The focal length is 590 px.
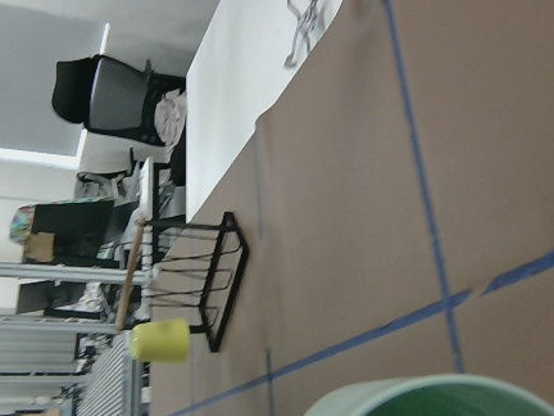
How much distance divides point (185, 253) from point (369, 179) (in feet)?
2.532

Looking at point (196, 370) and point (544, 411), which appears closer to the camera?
point (544, 411)

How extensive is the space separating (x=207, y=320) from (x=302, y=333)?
16.30 inches

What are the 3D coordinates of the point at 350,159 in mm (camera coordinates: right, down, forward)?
(86, -56, 699)

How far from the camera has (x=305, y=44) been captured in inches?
41.69

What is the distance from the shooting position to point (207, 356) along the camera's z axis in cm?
113.2

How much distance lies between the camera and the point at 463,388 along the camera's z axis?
160mm

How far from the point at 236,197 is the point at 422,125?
531 mm

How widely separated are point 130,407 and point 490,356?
1.874 meters

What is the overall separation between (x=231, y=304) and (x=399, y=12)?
0.585 metres

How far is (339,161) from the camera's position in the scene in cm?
72.5

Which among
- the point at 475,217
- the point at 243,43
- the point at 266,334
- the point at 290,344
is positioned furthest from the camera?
the point at 243,43

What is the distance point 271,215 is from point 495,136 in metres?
0.465

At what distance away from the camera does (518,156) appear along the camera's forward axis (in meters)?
0.463

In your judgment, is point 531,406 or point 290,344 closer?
point 531,406

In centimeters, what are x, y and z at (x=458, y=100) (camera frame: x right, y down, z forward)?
(16.0, -9.5, 53.2)

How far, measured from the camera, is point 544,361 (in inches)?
16.73

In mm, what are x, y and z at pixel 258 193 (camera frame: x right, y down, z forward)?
(-31, -24, 967)

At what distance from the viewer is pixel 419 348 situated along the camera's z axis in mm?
552

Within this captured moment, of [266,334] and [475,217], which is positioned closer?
[475,217]

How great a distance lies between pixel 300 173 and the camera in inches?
32.42

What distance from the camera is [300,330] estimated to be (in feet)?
2.561

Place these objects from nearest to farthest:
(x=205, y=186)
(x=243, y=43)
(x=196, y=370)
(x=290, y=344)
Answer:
(x=290, y=344) < (x=196, y=370) < (x=243, y=43) < (x=205, y=186)
